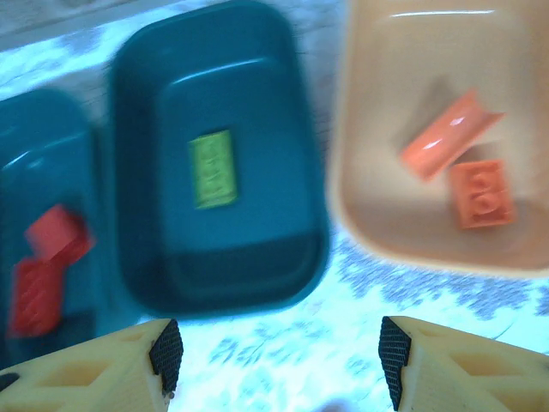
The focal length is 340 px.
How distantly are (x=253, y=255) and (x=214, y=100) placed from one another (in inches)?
6.06

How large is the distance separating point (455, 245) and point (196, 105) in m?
0.262

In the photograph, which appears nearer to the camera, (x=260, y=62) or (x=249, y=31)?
(x=249, y=31)

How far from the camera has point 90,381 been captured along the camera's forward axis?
0.067m

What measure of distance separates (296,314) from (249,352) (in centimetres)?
5.0

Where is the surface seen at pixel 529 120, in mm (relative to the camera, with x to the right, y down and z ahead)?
(201, -68, 264)

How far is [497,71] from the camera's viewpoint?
27.9cm

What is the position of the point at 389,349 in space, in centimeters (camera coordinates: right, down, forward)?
(3.0, 3.8, 8.7)

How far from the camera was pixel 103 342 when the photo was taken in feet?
0.243

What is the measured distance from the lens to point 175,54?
0.303 m

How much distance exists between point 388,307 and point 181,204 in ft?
0.652

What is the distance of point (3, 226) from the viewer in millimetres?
338

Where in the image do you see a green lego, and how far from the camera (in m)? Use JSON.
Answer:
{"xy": [212, 168], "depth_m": 0.297}

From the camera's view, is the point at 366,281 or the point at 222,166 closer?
the point at 366,281

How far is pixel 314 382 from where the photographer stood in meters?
0.261

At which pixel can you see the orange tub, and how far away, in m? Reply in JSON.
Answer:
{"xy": [360, 207], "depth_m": 0.277}

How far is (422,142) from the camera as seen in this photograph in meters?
0.260

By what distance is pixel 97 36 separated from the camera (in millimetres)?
378

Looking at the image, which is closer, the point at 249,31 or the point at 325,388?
the point at 325,388
